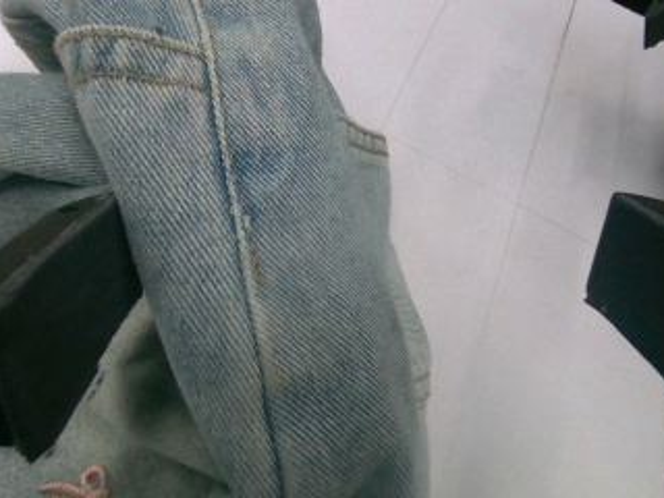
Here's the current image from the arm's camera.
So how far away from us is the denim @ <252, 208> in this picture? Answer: About 8.7 centimeters.
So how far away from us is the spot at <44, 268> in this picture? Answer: About 6.2 centimeters.
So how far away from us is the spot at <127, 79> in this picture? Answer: About 8.3 centimeters.
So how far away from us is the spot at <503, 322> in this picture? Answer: About 23.0 centimeters.
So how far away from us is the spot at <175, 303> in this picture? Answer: About 8.3 centimeters.
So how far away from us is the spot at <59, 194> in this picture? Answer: About 11.3 centimeters.
